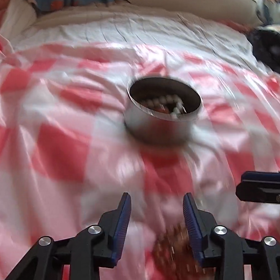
**Question:** Can you estimate how wide the round tin at (162, 118) actually is?
(A) 13.4 centimeters
(B) 8.6 centimeters
**Answer:** (B)

**Question:** Estimate depth: the round tin at (162, 118).
(A) 8.8 centimeters
(B) 18.0 centimeters
**Answer:** (B)

